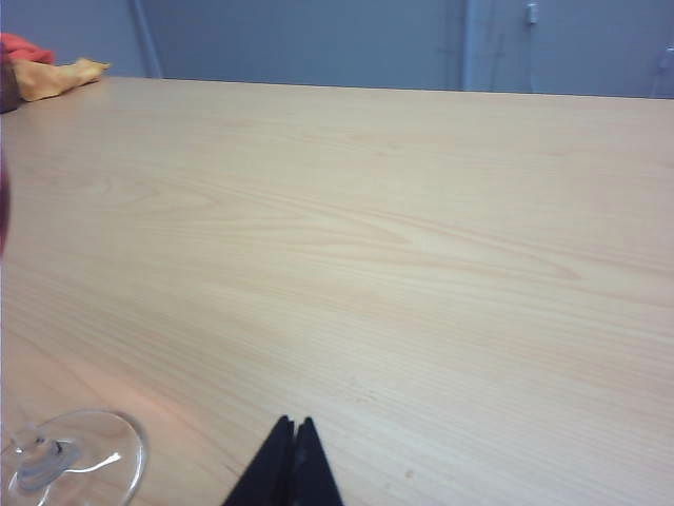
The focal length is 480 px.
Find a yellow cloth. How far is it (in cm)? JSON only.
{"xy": [38, 79], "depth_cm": 83.9}
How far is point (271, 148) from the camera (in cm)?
54.6
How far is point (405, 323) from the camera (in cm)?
27.4
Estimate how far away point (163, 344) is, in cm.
28.3
